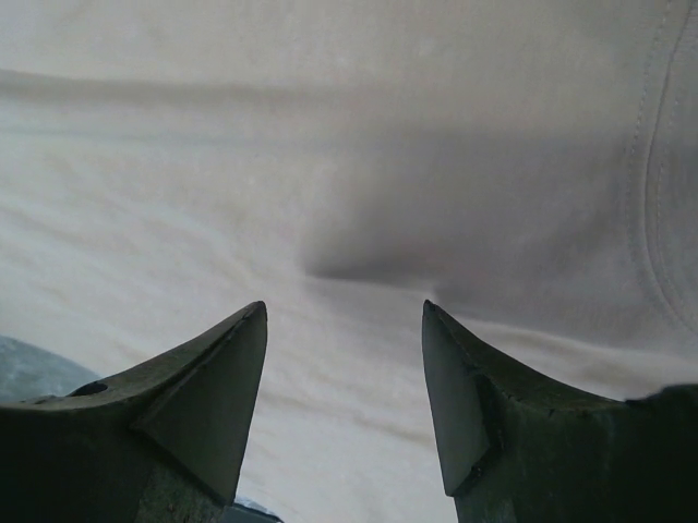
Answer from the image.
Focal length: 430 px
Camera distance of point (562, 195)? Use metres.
0.12 m
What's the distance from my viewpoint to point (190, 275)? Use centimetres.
19 cm
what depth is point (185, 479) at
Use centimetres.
8 cm
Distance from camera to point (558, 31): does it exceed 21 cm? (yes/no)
no
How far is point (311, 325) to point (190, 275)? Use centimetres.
6 cm
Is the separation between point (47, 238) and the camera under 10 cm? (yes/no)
no
